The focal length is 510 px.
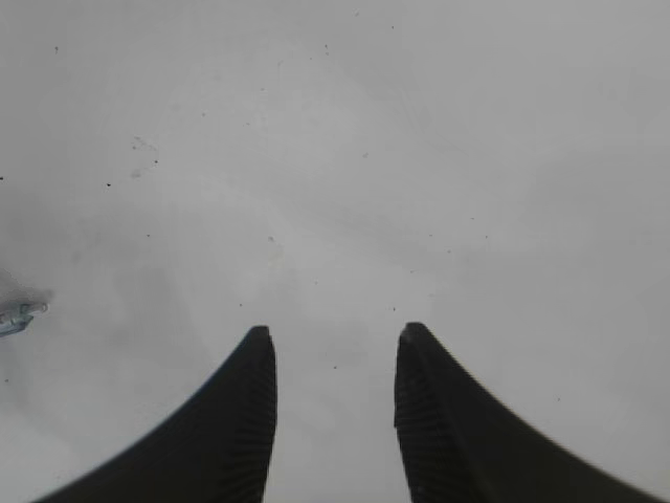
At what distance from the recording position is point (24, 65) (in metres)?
0.28

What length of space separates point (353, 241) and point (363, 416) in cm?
11.0

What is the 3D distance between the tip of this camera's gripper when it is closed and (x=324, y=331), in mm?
183

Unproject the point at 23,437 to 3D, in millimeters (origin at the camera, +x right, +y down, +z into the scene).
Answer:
(-208, 136, 343)

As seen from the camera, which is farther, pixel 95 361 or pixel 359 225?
pixel 95 361

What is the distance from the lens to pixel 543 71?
25.5cm

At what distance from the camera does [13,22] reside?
27.4 centimetres

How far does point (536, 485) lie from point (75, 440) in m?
0.35

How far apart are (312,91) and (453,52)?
73mm

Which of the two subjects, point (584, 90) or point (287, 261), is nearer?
point (584, 90)

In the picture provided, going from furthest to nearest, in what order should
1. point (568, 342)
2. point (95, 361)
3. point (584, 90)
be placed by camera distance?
point (95, 361) > point (568, 342) > point (584, 90)

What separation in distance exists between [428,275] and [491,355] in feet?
0.20

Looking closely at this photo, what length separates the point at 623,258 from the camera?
0.27 meters

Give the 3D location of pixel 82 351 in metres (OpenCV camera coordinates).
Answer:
(-0.158, 0.074, 0.321)

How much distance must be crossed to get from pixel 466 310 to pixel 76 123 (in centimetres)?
23.9

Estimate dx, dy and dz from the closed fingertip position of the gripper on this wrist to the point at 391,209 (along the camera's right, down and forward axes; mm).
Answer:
(30, -38, 158)

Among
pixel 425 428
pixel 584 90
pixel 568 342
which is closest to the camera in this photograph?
pixel 425 428

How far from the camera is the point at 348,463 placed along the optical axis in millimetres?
321

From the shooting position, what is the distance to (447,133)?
26.6 centimetres

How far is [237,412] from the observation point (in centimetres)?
8.1

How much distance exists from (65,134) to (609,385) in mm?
334

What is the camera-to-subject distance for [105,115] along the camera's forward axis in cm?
28.1

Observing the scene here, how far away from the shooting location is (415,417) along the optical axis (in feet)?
0.32

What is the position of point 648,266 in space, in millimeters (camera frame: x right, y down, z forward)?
(164, 18, 273)

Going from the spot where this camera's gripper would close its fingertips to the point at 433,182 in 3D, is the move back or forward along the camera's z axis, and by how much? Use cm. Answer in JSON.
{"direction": "forward", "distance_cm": 15.2}

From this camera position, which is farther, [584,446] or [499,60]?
[584,446]

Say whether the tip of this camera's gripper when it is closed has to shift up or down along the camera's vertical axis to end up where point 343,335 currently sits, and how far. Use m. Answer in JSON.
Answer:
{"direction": "down", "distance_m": 0.035}
